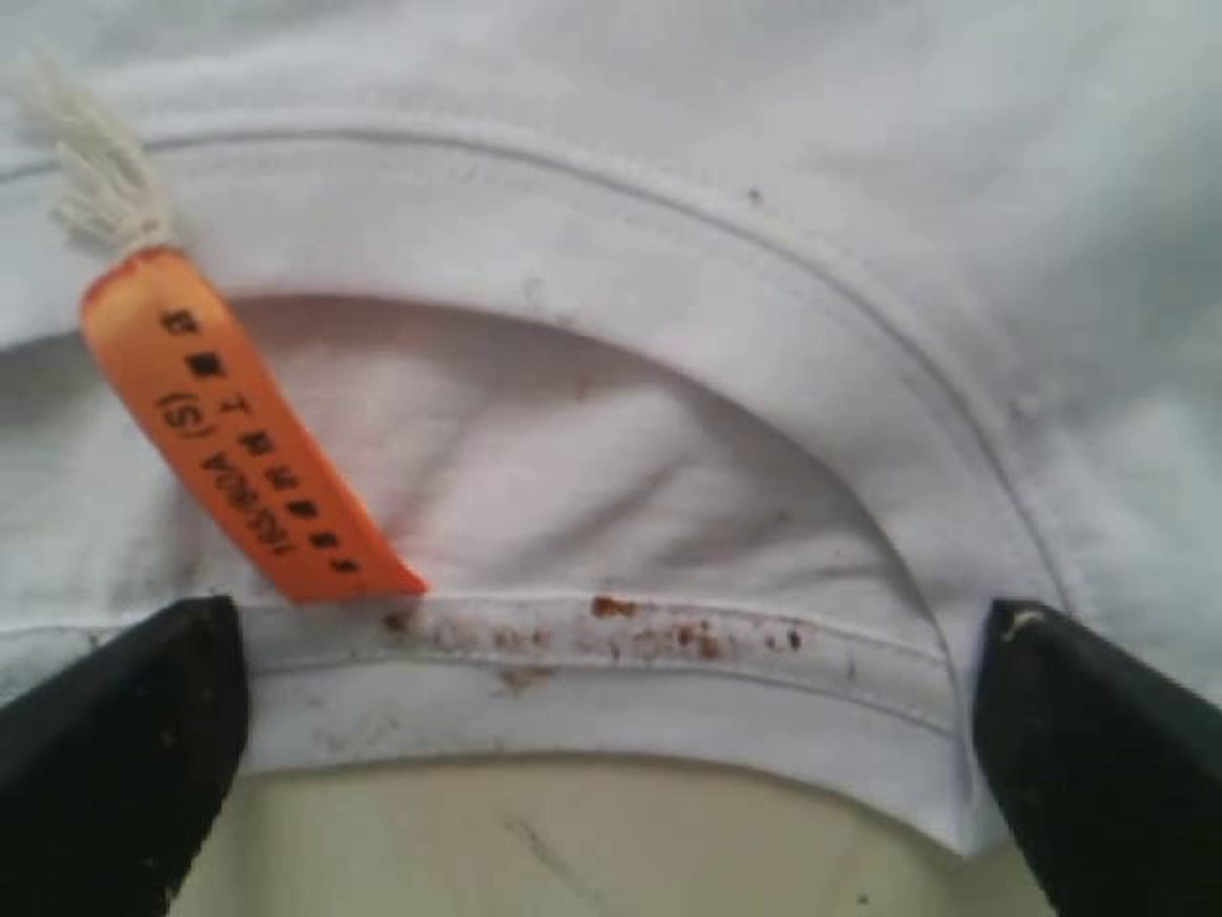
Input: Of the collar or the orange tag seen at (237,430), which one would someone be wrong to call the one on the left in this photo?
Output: The collar.
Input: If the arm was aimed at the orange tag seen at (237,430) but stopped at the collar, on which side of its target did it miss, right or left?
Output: Right.
